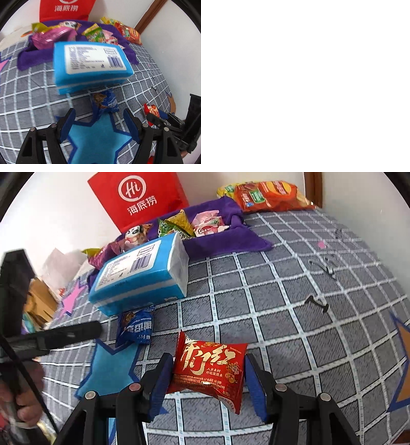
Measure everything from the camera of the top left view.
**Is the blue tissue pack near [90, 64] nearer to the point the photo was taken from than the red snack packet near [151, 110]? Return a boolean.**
true

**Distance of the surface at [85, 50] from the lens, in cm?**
13.1 cm

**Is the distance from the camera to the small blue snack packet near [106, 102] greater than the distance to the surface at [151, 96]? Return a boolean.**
false

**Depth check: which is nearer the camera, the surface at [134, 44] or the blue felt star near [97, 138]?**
the blue felt star near [97, 138]

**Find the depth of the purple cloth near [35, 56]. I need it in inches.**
5.0 in

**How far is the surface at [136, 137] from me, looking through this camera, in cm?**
5.9 cm

